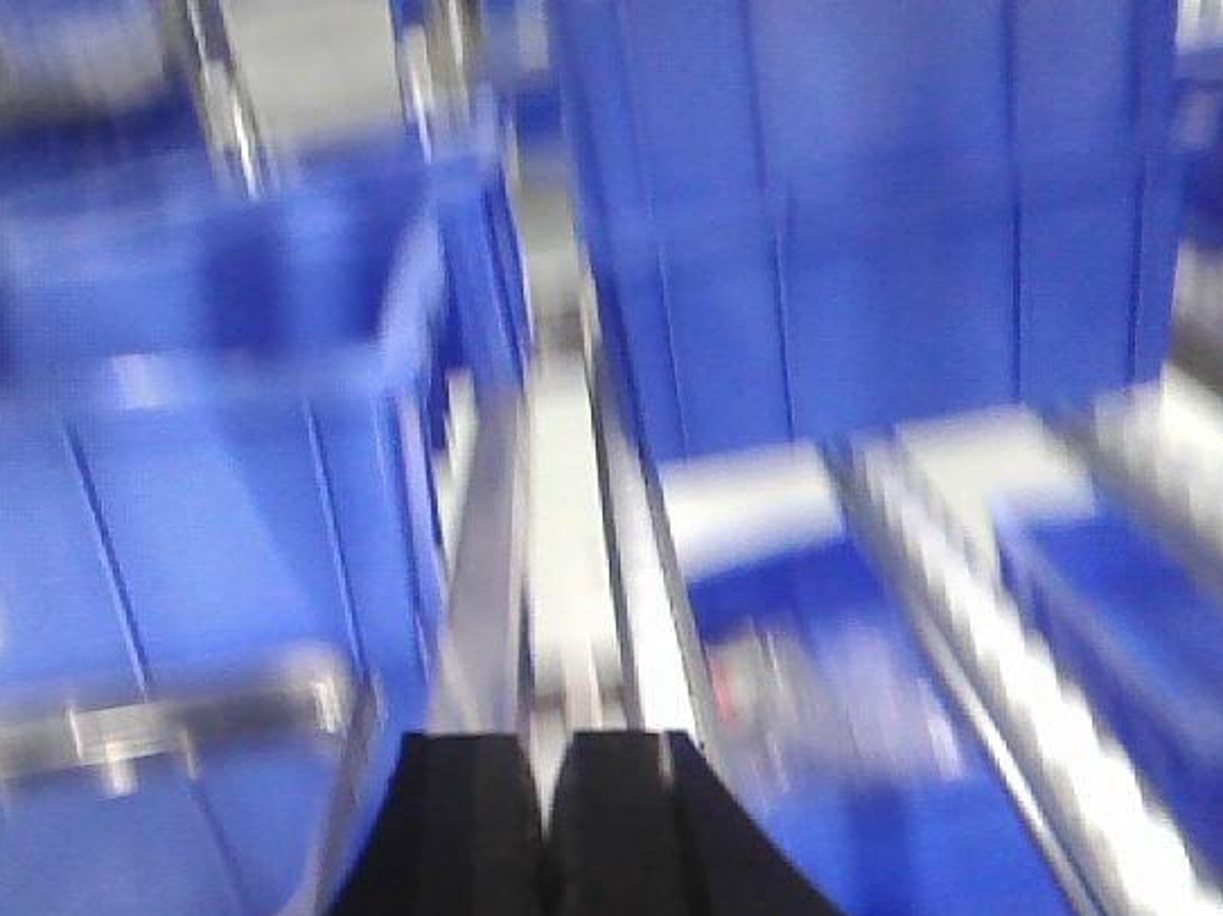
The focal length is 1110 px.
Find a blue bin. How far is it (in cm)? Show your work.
Pixel: (869, 215)
Endpoints: (583, 230), (1174, 230)
Size in the image = 1174 − 583 = 591 px
Real size ≈ 34.2 cm
Depth = focal length × real size ÷ size in the image = 1110 × 34.2 ÷ 591 = 64.2 cm
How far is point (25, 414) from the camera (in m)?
0.470
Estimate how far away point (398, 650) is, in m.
0.537
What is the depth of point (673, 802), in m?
0.104
